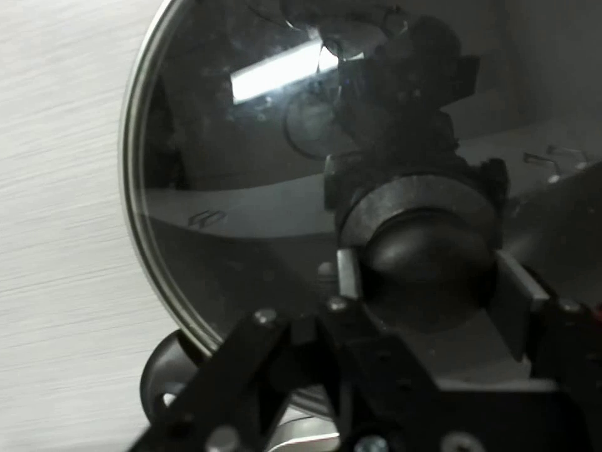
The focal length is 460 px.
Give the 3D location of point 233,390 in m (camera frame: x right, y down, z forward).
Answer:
(-0.013, 0.033, 0.095)

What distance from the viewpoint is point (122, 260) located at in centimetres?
35.8

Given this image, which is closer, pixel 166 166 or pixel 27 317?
pixel 166 166

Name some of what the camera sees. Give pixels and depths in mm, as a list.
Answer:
- round black knob [429, 245]: 142 mm

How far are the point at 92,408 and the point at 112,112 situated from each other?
28.7 centimetres

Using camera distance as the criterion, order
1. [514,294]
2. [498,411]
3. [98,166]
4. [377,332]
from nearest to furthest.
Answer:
[498,411]
[377,332]
[514,294]
[98,166]

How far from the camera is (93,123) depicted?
310 millimetres

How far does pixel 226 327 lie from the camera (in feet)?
0.714

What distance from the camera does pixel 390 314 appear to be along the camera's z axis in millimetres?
153

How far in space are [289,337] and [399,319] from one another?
51 millimetres

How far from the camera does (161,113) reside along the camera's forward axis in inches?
7.11

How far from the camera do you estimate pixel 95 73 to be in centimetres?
29.4

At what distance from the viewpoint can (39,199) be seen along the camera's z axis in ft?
1.126

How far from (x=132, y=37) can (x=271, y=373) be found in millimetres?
244

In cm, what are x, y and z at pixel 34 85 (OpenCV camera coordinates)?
(-16.6, -8.8, 30.3)

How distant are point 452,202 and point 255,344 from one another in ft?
0.266

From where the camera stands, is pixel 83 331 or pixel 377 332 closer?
pixel 377 332

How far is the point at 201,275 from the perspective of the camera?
210mm
